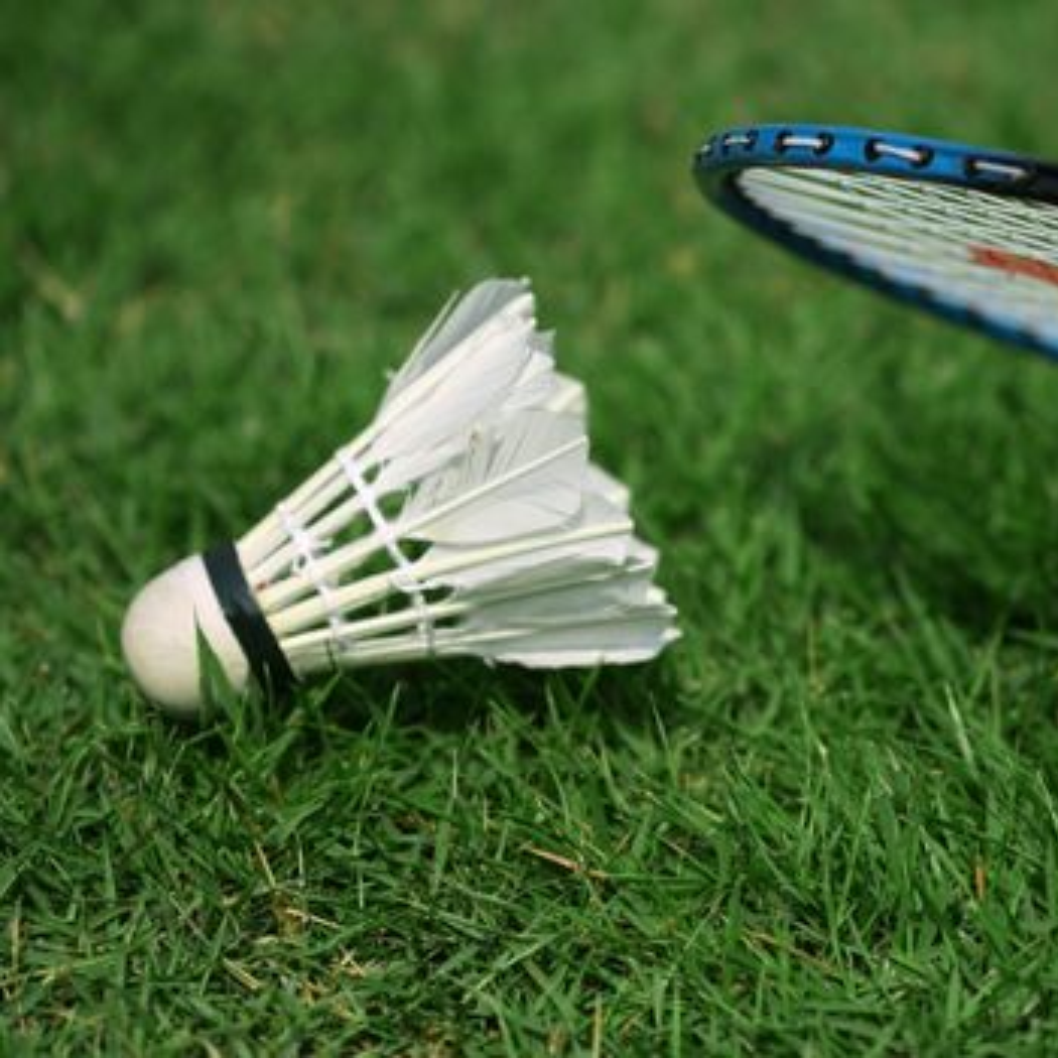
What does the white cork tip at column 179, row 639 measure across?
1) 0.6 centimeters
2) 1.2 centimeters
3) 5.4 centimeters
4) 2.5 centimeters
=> 4) 2.5 centimeters
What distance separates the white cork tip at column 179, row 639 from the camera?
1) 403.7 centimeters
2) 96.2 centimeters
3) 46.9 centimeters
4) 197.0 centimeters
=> 3) 46.9 centimeters
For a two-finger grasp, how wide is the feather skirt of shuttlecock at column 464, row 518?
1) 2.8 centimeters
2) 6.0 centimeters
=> 2) 6.0 centimeters
